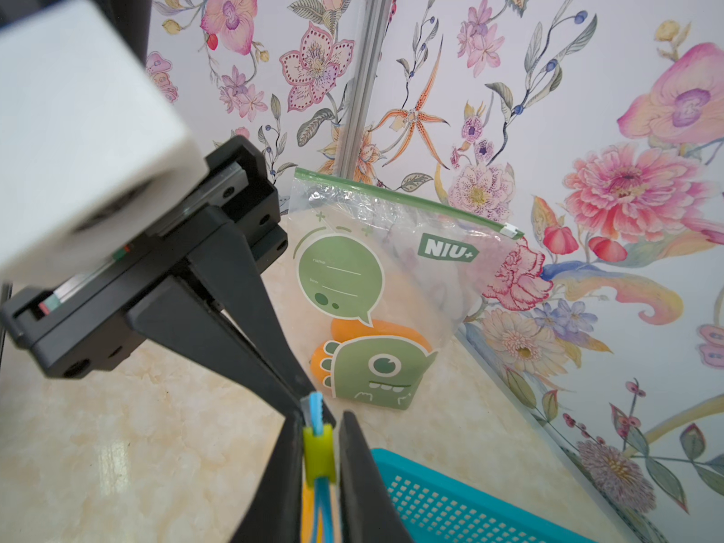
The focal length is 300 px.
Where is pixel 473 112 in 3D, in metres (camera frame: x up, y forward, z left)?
(0.239, 0.507, -0.176)

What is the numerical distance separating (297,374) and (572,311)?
497 millimetres

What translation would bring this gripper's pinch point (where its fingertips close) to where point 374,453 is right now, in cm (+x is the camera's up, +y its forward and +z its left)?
(-14.2, 25.4, -2.3)

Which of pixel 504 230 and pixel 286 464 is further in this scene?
pixel 504 230

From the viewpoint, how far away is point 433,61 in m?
0.535

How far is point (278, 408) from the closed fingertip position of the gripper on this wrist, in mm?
20

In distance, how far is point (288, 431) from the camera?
0.083m

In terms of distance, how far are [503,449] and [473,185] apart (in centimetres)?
39.5

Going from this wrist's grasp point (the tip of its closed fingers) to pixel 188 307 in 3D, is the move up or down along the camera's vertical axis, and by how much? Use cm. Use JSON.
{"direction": "up", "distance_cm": 3.6}

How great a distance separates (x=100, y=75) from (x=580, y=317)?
22.23 inches

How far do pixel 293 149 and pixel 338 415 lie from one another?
52.9 cm

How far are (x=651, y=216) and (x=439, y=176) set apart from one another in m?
0.297

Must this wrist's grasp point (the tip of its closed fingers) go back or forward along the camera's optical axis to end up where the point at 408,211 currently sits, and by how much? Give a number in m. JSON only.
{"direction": "forward", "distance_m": 0.246}

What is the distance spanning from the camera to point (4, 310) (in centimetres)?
8.1

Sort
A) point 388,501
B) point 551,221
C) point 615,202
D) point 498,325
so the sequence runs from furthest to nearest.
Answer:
point 498,325
point 551,221
point 615,202
point 388,501

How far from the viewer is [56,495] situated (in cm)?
32.8

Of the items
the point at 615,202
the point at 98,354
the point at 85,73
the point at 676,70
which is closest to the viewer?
the point at 85,73

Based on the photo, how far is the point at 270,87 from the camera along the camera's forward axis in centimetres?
56.9

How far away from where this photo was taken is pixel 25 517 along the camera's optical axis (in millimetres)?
310

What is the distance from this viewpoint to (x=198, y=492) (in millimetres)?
368

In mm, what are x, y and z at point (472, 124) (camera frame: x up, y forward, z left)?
(224, 513, -176)

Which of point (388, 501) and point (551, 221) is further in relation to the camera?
point (551, 221)

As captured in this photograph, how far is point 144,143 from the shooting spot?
35 millimetres

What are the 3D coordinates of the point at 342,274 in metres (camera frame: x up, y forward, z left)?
(-0.002, 0.366, 0.026)

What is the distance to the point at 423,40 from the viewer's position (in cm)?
53.8

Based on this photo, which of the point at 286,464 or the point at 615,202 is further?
the point at 615,202

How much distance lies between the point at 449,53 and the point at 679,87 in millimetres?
292
